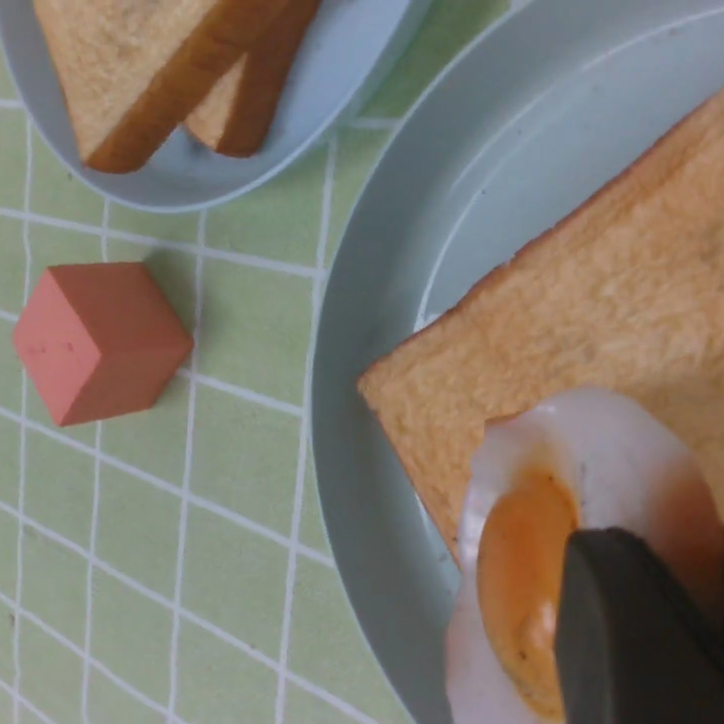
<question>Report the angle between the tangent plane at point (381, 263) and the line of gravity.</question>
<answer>roughly 32 degrees</answer>
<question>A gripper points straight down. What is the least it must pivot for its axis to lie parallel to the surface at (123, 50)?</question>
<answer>roughly 90 degrees</answer>
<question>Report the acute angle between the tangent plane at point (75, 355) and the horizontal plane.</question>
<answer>roughly 3 degrees</answer>
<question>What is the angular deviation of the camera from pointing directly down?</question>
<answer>roughly 39 degrees</answer>
